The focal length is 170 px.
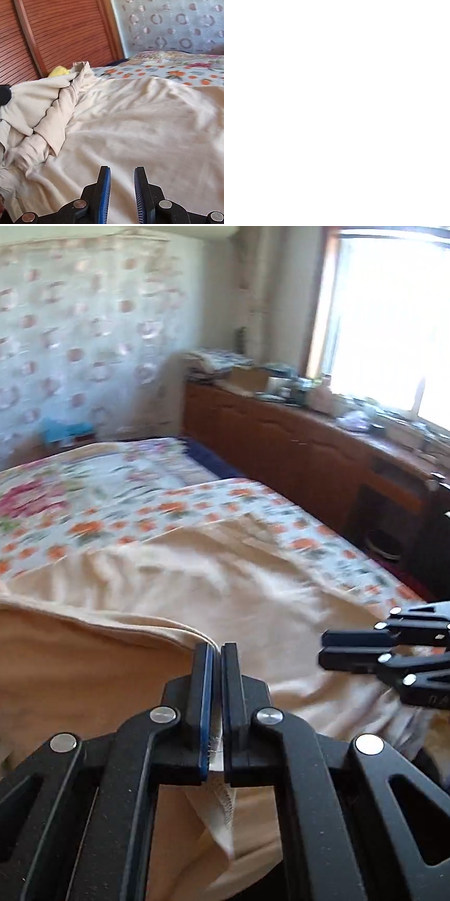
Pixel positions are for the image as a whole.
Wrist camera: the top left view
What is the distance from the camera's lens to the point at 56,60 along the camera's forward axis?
3.263 feet

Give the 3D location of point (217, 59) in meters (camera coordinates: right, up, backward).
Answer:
(0.776, 0.415, -1.084)

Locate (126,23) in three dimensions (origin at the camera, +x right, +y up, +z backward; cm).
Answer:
(17.7, 119.1, -210.4)

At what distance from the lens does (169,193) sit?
15.7 cm

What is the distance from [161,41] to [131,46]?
1.480 feet

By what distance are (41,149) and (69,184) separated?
0.082 metres

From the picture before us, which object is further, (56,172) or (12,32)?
(12,32)

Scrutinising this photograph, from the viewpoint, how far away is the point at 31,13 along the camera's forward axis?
0.784 m

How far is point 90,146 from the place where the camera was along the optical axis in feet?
0.821

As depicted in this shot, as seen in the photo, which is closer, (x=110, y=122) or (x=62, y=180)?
(x=62, y=180)

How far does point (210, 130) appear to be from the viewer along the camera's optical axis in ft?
0.695

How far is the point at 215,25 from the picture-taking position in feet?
4.896

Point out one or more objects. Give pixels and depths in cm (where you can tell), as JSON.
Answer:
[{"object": "beige garment", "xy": [179, 134], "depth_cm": 22.4}, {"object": "yellow plush toy", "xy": [60, 70], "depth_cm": 80.0}, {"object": "wooden wardrobe", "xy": [41, 10], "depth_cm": 83.0}, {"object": "sleeve", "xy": [46, 117]}]

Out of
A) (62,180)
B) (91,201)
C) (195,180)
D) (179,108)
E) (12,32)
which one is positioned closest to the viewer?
(91,201)

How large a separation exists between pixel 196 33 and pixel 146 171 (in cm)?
201.0

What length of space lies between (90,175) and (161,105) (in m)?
0.164

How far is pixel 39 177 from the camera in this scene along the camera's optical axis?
208 mm

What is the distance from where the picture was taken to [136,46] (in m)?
2.243
